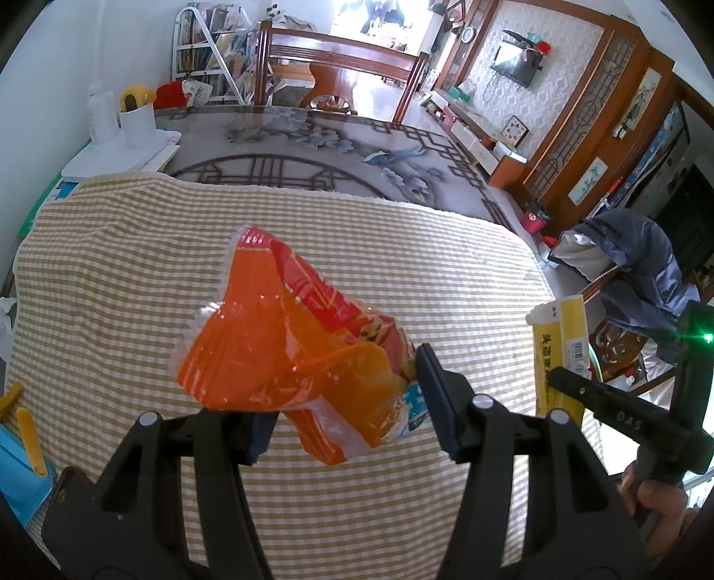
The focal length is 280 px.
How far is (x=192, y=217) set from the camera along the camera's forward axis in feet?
0.917

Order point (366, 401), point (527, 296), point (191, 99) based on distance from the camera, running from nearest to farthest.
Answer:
point (366, 401) → point (527, 296) → point (191, 99)

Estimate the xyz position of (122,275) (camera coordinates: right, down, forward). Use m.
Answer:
(-0.235, -0.004, 0.203)

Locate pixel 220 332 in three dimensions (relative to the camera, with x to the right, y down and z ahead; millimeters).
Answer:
(-36, 14, 67)

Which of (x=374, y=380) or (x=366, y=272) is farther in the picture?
(x=366, y=272)

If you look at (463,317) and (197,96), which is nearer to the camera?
(463,317)

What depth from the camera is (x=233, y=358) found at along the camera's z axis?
2.53 inches

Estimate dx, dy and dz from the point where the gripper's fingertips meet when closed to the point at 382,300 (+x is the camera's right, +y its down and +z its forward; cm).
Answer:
(2.8, -1.4, 15.4)

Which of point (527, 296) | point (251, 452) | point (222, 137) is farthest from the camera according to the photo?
point (222, 137)

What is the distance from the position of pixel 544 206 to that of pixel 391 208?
2312 mm

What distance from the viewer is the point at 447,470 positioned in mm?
195

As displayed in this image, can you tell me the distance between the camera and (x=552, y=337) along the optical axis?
0.186 m

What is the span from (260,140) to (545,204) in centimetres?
251.4

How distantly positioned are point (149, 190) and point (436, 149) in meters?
0.584

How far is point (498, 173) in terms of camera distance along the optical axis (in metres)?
2.219

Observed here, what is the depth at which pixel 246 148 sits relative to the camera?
1.291 ft

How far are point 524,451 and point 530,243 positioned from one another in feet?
7.694

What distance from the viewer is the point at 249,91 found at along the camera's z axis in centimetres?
99.1

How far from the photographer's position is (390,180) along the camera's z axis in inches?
16.94

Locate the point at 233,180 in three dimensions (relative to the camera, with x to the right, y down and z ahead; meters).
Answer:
(-0.170, -0.138, 0.339)

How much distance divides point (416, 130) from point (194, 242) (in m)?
0.584

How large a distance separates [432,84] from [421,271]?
4.595 meters

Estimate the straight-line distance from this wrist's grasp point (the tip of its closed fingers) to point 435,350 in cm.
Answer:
16.3

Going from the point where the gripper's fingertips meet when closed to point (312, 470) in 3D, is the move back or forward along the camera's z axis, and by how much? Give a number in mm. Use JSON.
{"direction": "forward", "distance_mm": 43}

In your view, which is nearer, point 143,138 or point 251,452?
point 251,452

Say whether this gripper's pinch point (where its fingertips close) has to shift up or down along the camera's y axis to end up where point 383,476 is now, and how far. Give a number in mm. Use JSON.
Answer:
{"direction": "down", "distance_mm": 127}

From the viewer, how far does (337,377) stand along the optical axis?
7.9 centimetres
